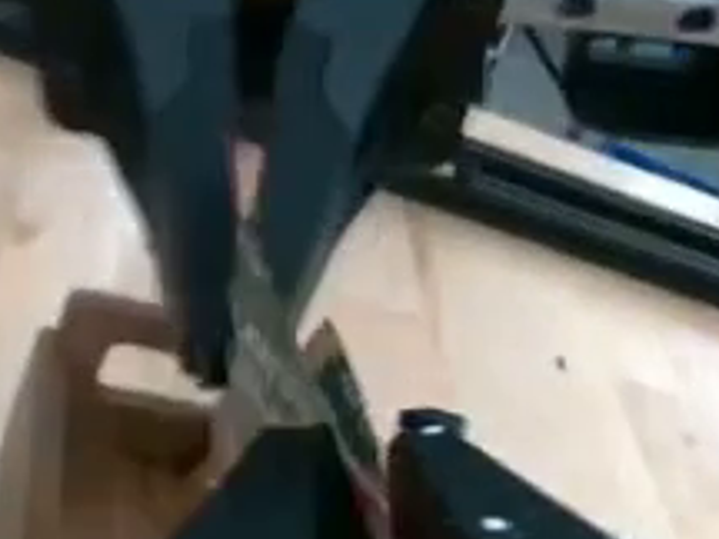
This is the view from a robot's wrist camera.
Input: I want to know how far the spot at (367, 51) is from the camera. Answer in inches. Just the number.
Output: 5.9
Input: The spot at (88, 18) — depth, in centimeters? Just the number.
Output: 15.7
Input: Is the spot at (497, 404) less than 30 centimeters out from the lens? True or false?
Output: False
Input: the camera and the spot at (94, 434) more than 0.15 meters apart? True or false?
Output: True
